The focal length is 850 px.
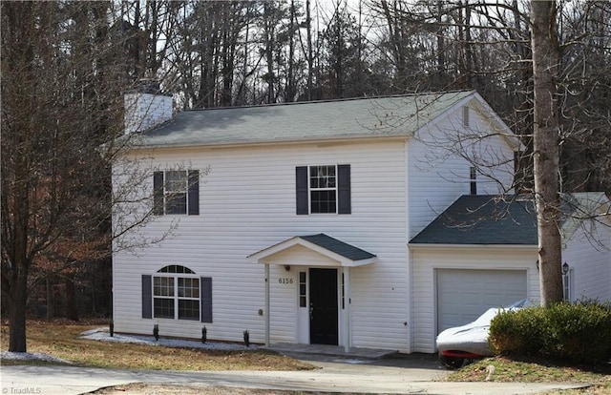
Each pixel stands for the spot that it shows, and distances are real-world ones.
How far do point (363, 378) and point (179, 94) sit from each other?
2794 cm

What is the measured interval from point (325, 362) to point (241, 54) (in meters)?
27.2

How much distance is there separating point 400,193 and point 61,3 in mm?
9403

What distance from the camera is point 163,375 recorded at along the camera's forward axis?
1436 centimetres

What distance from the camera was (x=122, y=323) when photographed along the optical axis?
2603 cm

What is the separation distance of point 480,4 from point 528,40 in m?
1.35

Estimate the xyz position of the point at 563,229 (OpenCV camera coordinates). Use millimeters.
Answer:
(6320, 783, 20828)

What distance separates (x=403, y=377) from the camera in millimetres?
17266

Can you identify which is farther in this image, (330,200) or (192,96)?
(192,96)

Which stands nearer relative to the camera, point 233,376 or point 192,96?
point 233,376

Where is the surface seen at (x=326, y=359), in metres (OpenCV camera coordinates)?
(0.53, 4.01, 21.08)

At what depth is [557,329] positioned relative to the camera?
14617 millimetres

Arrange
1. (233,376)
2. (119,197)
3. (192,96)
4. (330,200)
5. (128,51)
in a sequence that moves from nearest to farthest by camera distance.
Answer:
1. (233,376)
2. (119,197)
3. (330,200)
4. (128,51)
5. (192,96)

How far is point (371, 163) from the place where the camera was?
22.2 m

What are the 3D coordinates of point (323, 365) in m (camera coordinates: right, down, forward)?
(0.41, 3.96, 19.98)

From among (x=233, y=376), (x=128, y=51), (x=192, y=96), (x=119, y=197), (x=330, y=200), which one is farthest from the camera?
(x=192, y=96)

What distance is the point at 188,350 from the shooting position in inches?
893

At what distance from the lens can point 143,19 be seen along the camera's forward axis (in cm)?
3888

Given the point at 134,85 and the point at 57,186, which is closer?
the point at 57,186

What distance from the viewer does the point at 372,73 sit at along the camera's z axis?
37250 mm

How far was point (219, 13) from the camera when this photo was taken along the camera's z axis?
4209 centimetres

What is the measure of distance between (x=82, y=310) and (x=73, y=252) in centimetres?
1505

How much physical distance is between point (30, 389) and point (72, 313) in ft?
70.8
